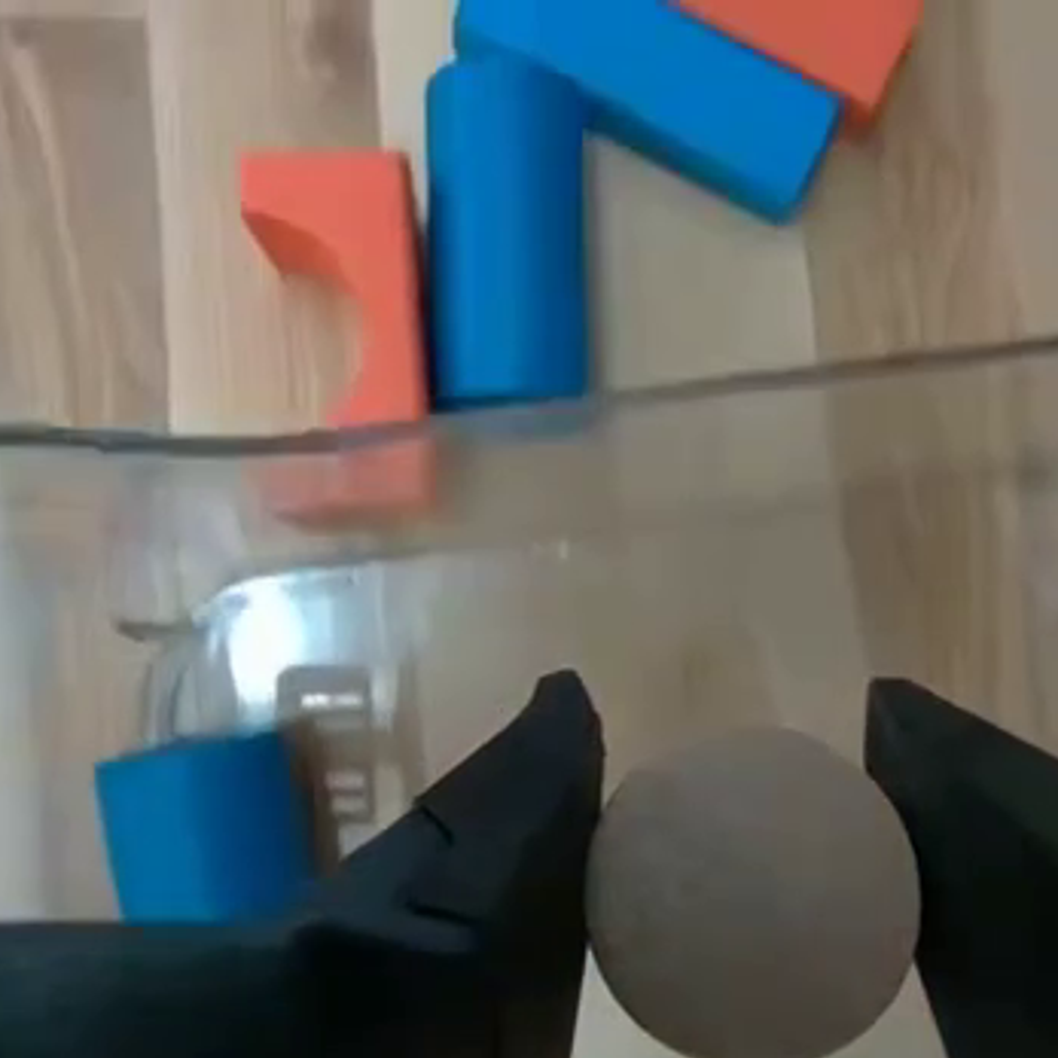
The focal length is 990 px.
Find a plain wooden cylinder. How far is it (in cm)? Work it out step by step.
Pixel: (751, 894)
Edge pixels: (592, 932), (915, 868)
Span in the image = sqrt((915 - 592)^2 + (932 - 868)^2) = 329 px
True span: about 2.9 cm
Depth = focal length * true span / span in the image = 990 * 2.9 / 329 = 8.7 cm
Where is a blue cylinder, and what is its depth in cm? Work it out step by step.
Pixel: (504, 227)
Edge pixels: (428, 231), (584, 227)
Span in the image = sqrt((584 - 428)^2 + (231 - 227)^2) = 156 px
True span: about 2.8 cm
Depth = focal length * true span / span in the image = 990 * 2.8 / 156 = 17.8 cm
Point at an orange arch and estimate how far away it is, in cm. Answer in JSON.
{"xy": [343, 260], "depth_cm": 16.6}
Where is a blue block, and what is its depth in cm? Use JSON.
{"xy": [202, 830], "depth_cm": 15.9}
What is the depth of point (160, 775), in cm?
15.9
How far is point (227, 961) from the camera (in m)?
0.035
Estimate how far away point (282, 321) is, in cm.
19.3
